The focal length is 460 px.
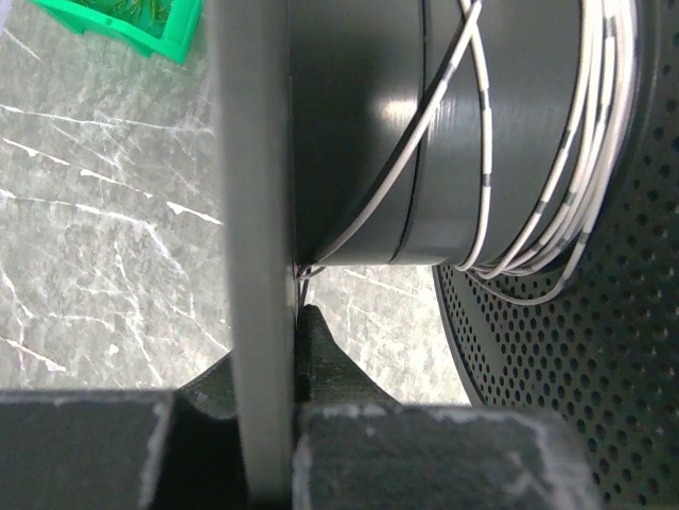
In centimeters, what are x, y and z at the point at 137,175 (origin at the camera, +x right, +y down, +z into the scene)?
(-23.1, -9.0, 51.1)

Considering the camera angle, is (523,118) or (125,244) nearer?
(523,118)

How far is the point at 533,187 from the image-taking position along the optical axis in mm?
90

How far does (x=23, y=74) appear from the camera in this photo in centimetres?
52.5

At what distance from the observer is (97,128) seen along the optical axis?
0.516 meters

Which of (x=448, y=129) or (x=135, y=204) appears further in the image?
(x=135, y=204)

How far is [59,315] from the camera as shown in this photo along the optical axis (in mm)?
517

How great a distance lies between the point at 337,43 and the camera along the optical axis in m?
0.080

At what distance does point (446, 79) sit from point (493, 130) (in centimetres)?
1.3

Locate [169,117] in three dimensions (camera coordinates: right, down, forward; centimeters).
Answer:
(-19.3, -15.5, 50.8)

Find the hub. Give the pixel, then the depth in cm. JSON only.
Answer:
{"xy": [367, 128], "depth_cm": 8.3}

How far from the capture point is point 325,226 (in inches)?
3.57

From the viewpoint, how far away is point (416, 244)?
9.8cm

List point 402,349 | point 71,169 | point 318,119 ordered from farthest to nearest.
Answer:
point 71,169 → point 402,349 → point 318,119

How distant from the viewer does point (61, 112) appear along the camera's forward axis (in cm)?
52.0

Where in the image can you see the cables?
[601, 128]

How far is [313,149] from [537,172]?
4.3cm

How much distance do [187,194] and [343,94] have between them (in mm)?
460

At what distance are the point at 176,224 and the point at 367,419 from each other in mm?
510
